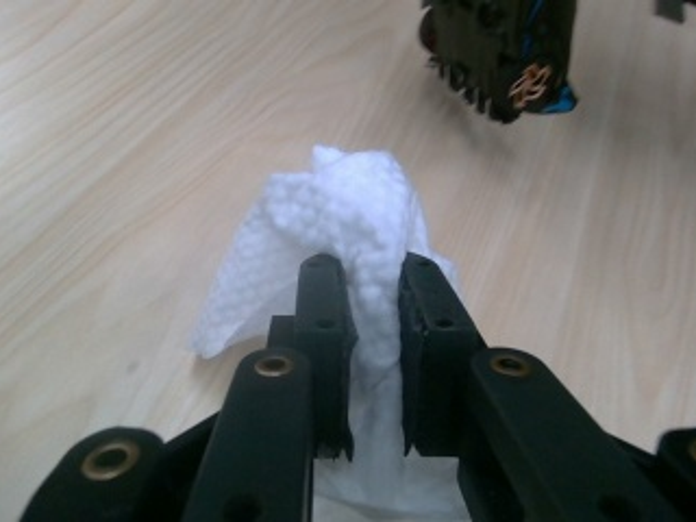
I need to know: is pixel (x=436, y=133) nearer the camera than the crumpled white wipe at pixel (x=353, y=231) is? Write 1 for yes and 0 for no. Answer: 0
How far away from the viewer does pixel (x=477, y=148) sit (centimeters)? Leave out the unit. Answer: 22.9
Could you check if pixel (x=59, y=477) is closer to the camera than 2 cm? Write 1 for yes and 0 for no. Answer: 0
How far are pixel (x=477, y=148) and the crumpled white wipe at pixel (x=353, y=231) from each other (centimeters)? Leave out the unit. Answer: 14.9
